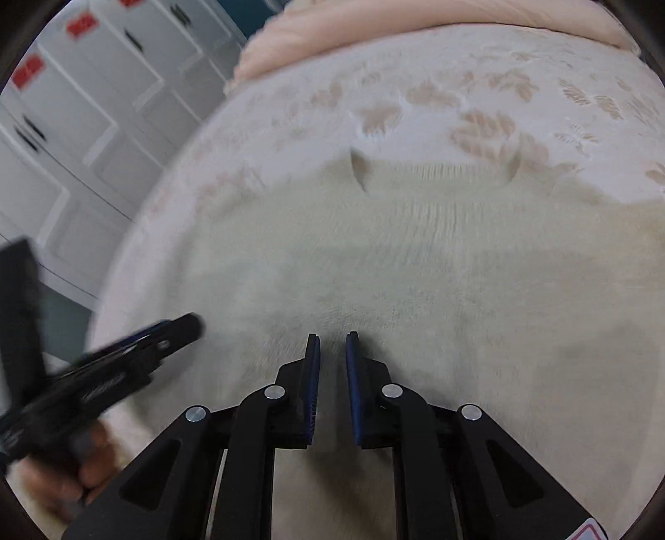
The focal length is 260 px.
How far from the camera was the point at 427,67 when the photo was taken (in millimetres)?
279

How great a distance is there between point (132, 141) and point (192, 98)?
47.8cm

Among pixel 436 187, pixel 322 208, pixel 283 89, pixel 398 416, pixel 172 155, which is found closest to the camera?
pixel 398 416

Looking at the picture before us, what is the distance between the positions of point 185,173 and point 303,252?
1.495 ft

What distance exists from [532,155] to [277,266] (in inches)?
8.83

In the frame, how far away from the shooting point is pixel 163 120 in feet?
3.114

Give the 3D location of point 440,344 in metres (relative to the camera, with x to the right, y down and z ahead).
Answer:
(0.052, 0.031, 0.115)

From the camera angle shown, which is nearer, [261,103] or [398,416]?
[398,416]

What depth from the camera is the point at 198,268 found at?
0.236 m

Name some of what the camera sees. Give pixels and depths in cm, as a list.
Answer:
- sweater (415, 266): 14.1 cm

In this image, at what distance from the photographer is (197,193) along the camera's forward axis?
363mm

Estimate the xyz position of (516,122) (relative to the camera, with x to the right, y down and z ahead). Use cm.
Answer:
(17.6, -15.2, 16.6)

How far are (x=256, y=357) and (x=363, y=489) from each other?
10.5cm

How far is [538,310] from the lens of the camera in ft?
0.322

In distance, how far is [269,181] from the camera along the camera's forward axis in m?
0.275

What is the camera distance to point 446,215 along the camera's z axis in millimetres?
147

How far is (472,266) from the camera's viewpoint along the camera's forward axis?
0.125m

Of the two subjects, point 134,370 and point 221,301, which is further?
point 221,301
